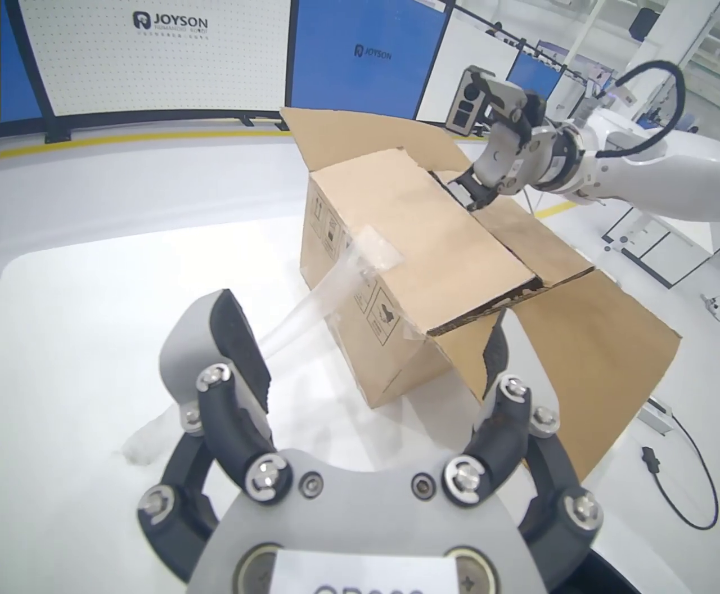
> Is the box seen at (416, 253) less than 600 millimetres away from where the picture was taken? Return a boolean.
true
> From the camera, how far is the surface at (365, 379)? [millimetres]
295 millimetres from the camera.
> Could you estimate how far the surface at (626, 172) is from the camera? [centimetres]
About 26.3 centimetres from the camera.
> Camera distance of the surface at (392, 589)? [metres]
The camera is 0.043 metres from the surface at (392, 589).
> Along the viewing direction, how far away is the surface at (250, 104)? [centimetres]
I'd say 192.6 centimetres.
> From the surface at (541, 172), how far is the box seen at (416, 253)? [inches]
It's about 6.4 inches.
